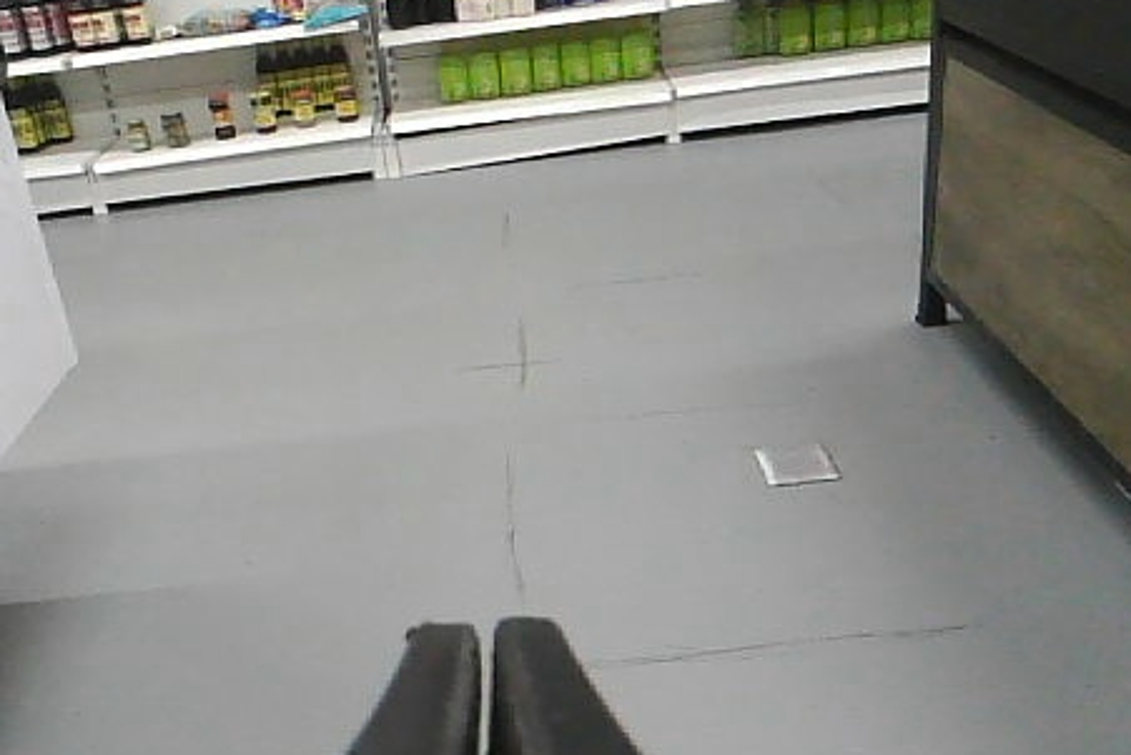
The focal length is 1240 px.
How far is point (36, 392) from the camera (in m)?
1.78
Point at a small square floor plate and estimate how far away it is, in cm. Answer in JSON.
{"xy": [808, 462], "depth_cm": 202.1}
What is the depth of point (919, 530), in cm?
181.1
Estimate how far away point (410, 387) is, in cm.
249.0
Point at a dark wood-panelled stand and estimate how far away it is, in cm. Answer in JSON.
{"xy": [1102, 232], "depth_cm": 164.8}
